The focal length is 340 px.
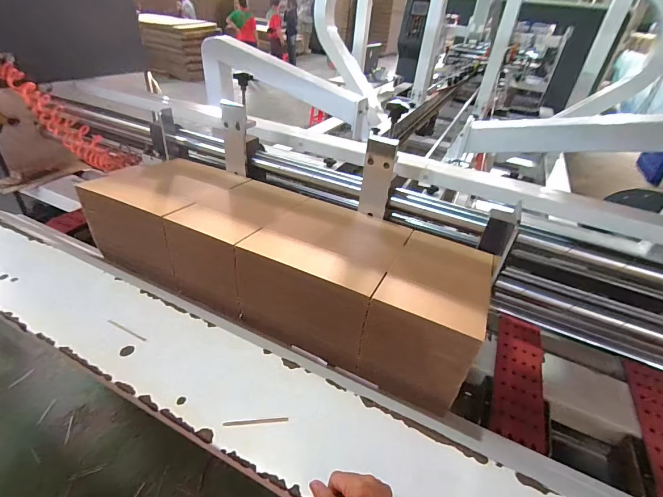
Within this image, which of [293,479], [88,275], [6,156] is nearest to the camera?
[293,479]

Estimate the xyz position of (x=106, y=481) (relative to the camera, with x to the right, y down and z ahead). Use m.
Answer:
(-0.798, 0.827, 1.223)

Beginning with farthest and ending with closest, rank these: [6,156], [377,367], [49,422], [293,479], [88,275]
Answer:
[6,156] → [49,422] → [88,275] → [377,367] → [293,479]

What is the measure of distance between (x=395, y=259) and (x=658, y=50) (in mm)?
2203

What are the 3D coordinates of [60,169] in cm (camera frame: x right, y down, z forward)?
(-130.4, -38.1, 165.8)

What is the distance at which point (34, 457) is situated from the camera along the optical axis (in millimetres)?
1262

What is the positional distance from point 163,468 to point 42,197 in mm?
1276

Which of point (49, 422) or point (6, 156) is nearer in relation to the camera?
point (49, 422)

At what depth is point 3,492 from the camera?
1183mm

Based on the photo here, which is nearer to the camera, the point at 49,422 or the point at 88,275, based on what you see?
the point at 88,275

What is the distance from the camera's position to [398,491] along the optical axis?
53.3 centimetres

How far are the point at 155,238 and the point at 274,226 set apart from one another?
1.021 feet

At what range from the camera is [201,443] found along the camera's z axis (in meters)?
0.553

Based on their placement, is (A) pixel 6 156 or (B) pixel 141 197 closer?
(B) pixel 141 197

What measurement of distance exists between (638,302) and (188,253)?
1.308 meters

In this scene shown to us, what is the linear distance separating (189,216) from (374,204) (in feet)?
1.595

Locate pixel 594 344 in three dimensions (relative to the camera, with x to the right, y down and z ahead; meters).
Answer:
(0.846, 0.309, 1.108)

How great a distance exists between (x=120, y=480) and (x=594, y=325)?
1700 millimetres

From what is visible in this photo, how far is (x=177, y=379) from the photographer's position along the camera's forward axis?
64.0cm

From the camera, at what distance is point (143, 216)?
0.864 metres

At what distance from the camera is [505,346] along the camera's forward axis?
97.4cm

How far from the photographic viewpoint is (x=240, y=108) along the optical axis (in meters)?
1.035

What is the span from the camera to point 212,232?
0.816m
